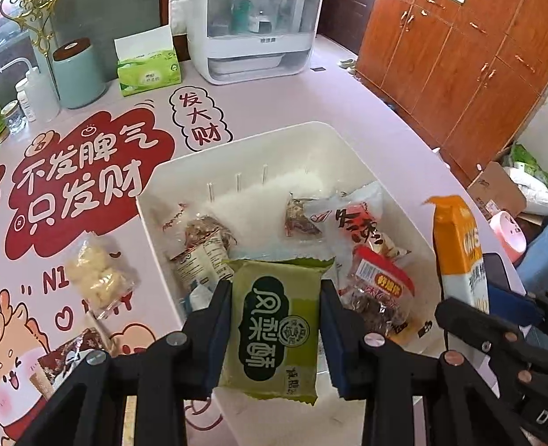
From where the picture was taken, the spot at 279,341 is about 10.3 cm away.
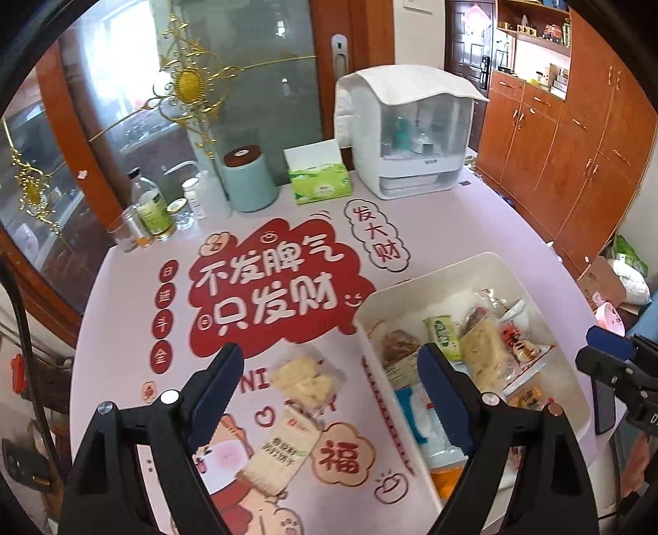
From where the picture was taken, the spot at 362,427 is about 27.9 cm away.
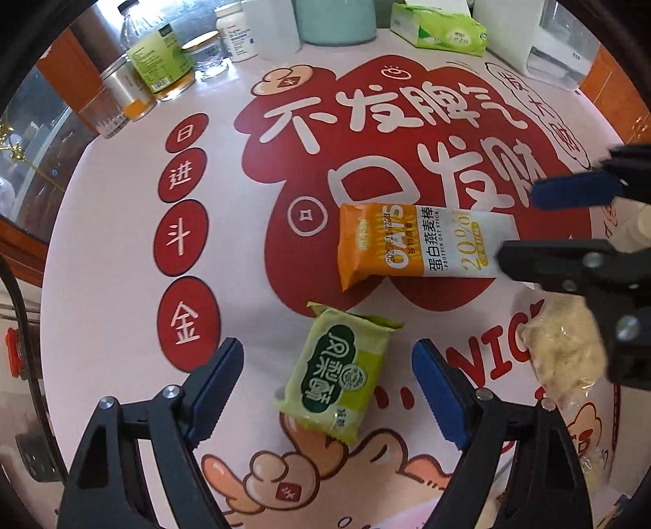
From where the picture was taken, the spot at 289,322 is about 13.8 cm away.
